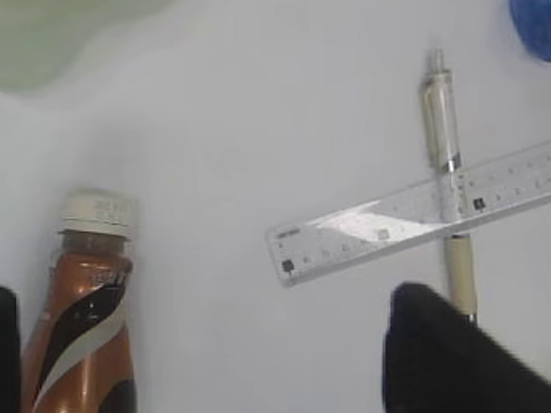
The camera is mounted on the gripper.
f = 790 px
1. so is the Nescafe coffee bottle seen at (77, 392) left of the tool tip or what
Yes
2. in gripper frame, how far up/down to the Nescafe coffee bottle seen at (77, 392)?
Down by 5.7 inches
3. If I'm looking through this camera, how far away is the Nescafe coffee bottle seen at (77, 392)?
About 12.9 inches
